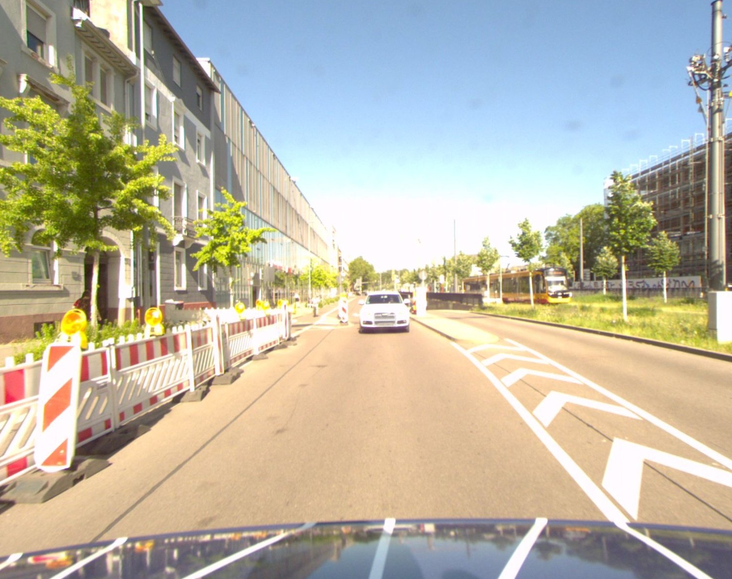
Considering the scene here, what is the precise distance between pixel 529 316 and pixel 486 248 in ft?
50.7

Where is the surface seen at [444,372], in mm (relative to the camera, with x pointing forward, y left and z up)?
(9029, -1627, -1695)

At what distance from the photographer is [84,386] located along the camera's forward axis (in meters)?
4.55

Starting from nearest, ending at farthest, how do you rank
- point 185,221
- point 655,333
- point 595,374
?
1. point 595,374
2. point 655,333
3. point 185,221

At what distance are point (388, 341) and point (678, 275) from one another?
54.6 metres

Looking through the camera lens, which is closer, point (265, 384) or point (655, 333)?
point (265, 384)

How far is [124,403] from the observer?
536cm

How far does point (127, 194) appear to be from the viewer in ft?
34.3

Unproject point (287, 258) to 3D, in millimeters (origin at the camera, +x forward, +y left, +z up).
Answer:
(57750, 9847, 3858)

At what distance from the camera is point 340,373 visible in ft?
30.7

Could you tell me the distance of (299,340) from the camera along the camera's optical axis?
1619 cm

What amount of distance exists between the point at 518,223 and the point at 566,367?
20.3m

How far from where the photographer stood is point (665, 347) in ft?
34.0

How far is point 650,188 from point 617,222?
214ft

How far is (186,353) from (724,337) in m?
11.3

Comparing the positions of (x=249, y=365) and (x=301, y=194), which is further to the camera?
(x=301, y=194)

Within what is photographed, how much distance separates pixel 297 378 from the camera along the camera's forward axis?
8.94 metres

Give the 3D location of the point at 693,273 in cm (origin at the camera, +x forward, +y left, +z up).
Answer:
(5593, -4286, 211)

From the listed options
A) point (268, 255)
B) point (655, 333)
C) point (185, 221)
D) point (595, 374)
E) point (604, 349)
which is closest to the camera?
point (595, 374)

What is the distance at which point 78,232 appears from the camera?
35.1 ft

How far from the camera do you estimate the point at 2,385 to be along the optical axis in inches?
356

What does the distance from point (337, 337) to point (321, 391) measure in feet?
30.1

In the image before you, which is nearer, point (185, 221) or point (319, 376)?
point (319, 376)
